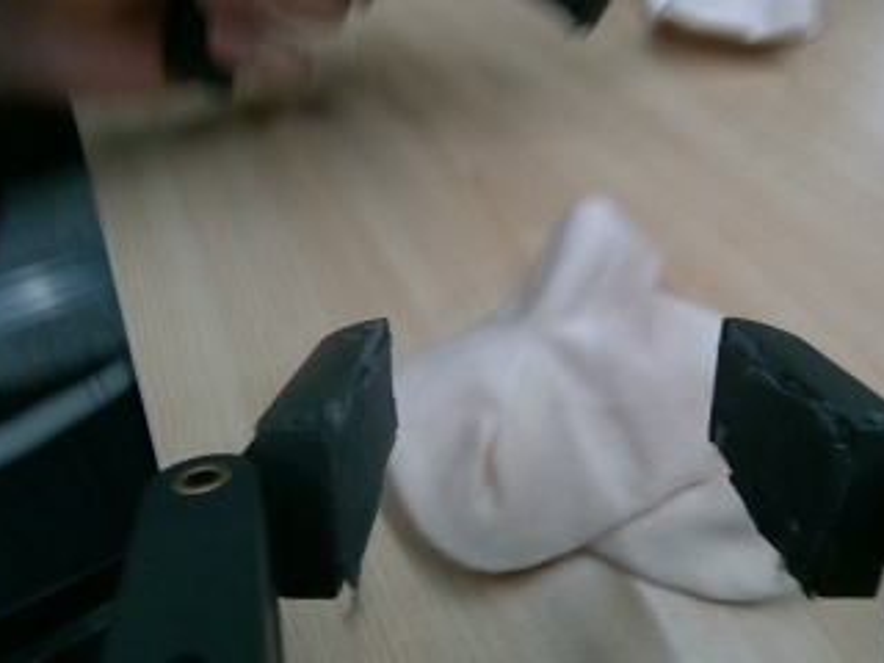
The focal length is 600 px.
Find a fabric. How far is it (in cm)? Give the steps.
Position in the image: (553, 459)
Opposite edges: (478, 324), (731, 598)
Apparent span = sqrt((731 - 478)^2 + (598 - 324)^2) = 373 px
True span: about 9.7 cm
Distance from the camera = focal length * true span / apparent span = 600 * 9.7 / 373 = 15.6 cm
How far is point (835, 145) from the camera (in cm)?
23.8
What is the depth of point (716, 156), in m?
0.234
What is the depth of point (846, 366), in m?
0.173
